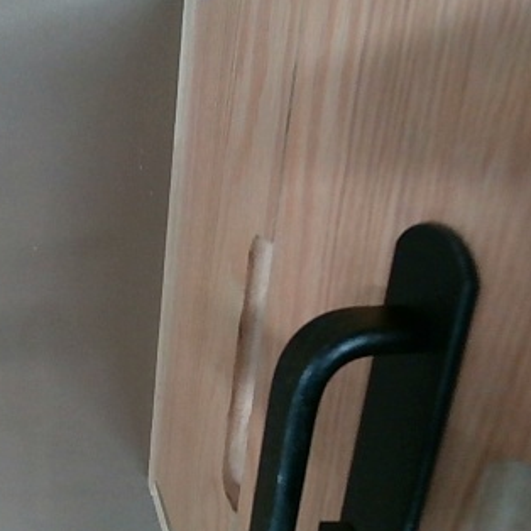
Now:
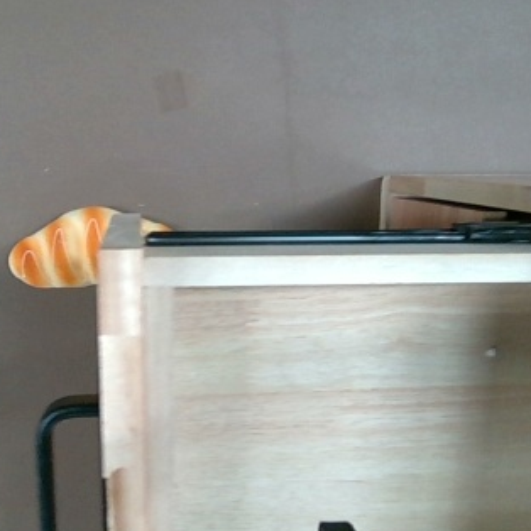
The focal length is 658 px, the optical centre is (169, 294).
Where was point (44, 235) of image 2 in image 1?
out of view
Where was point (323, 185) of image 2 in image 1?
out of view
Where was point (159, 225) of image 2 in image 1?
out of view
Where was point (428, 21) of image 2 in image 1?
out of view
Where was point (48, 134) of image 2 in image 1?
out of view
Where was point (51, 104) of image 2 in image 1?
out of view
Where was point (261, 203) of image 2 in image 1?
out of view
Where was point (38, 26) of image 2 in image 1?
out of view
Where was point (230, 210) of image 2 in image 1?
out of view
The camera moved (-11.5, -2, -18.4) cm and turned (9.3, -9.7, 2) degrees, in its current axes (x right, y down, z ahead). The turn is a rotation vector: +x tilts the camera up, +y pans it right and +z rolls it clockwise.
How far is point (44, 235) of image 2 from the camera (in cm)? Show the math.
Match in image 1: out of view, so can't triangulate
Depth ≈ 52.1 cm
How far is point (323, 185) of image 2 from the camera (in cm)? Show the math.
Match in image 1: out of view, so can't triangulate
Depth ≈ 55.5 cm
